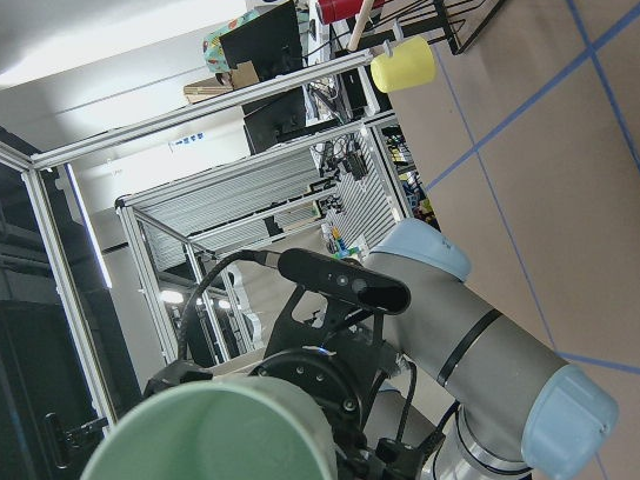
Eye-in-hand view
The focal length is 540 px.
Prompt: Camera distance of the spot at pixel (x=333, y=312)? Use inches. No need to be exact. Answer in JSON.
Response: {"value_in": 15}

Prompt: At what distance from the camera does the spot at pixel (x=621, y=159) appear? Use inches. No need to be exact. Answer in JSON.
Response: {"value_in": 24}

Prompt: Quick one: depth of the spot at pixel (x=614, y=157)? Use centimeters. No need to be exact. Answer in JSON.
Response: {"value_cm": 63}

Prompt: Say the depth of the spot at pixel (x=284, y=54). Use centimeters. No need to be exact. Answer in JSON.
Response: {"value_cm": 223}

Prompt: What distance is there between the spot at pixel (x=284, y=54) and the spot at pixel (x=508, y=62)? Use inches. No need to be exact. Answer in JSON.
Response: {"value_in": 63}

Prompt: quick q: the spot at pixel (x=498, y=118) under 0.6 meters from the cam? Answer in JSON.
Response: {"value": false}

